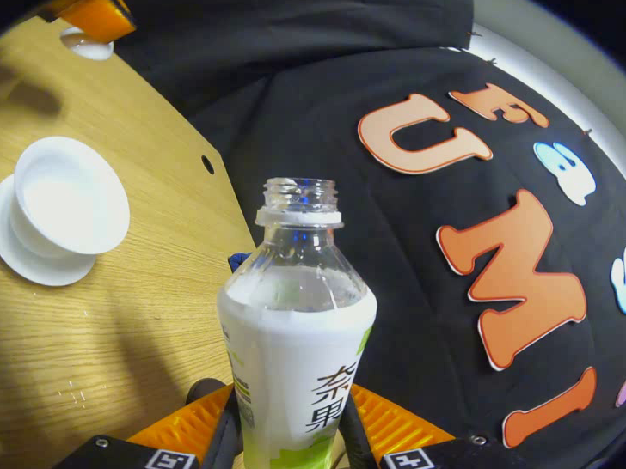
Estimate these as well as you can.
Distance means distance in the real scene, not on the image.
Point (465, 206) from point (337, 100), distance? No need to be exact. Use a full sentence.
The direct distance between point (465, 206) and point (337, 100) works out to 44 centimetres.

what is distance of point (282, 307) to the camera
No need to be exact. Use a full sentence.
From the lens, point (282, 307) is about 8 centimetres away.

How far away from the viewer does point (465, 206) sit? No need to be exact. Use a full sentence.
Measured from the camera, point (465, 206) is 46 centimetres away.

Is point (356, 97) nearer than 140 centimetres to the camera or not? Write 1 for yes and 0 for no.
1

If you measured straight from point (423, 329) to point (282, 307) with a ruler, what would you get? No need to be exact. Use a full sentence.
Measured point to point, point (423, 329) and point (282, 307) are 40 centimetres apart.

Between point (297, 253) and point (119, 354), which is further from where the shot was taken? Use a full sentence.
Depth comparison of point (119, 354) and point (297, 253): the farther is point (119, 354).

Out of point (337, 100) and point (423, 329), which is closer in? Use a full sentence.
When point (337, 100) and point (423, 329) are compared by distance to the camera, the closer is point (423, 329).

